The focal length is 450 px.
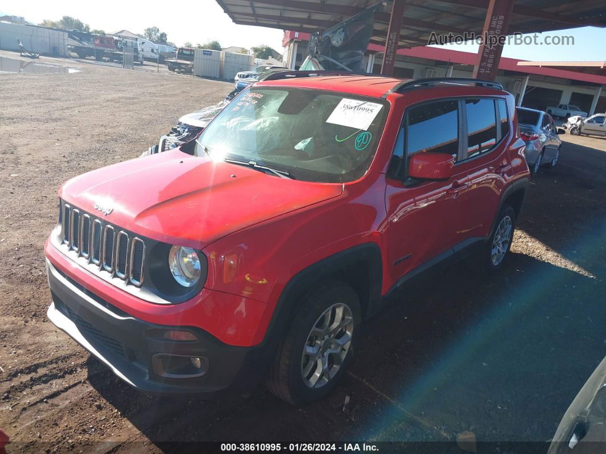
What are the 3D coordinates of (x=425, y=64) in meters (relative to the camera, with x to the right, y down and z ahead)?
(10.49, -14.00, 38.91)

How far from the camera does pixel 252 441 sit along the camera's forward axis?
267 centimetres

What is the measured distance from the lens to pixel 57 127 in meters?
11.5

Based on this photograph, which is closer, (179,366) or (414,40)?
(179,366)

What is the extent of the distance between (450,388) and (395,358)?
47 centimetres

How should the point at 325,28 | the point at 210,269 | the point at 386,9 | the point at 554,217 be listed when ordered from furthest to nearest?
the point at 325,28
the point at 386,9
the point at 554,217
the point at 210,269

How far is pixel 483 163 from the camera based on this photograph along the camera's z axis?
432cm

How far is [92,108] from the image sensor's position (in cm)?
1502

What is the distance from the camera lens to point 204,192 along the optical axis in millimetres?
2775

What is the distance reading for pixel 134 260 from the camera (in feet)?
8.06

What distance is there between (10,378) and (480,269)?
178 inches

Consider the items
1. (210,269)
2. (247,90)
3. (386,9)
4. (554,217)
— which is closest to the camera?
(210,269)

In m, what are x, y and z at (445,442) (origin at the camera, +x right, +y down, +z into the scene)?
(0.88, 1.33, 2.79)

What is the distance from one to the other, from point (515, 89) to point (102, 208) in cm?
4545

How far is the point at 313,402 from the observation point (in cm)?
299

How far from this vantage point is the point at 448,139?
381 cm

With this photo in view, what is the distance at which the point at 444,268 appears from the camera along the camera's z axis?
404 centimetres

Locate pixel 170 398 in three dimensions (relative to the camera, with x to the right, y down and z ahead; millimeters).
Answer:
(-774, 1003, 2646)

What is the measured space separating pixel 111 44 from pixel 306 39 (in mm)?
26485

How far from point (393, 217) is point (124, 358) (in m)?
1.91

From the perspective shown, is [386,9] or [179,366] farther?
[386,9]

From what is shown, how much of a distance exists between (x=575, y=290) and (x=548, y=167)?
9.43 m
